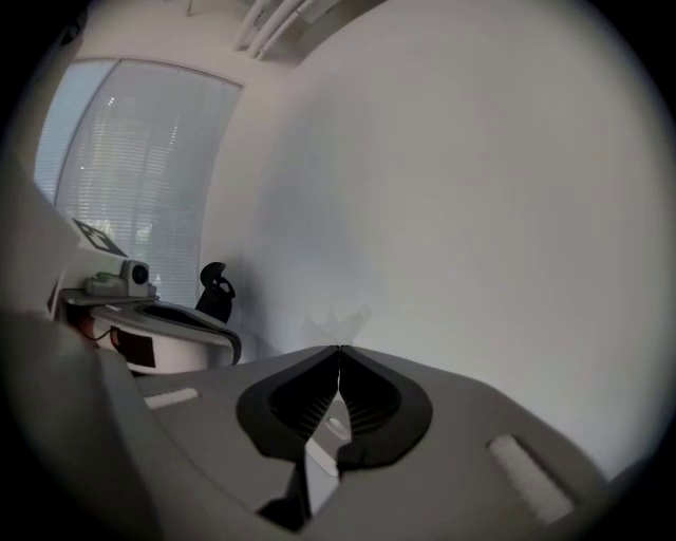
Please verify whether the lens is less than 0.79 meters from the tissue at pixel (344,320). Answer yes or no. yes
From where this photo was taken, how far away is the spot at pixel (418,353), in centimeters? 24.2 centimeters
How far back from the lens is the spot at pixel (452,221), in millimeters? 210 millimeters
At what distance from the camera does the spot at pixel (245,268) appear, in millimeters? 972 millimeters
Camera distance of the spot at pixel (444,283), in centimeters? 22.1 centimeters
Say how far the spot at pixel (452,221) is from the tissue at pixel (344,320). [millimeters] 295 millimeters
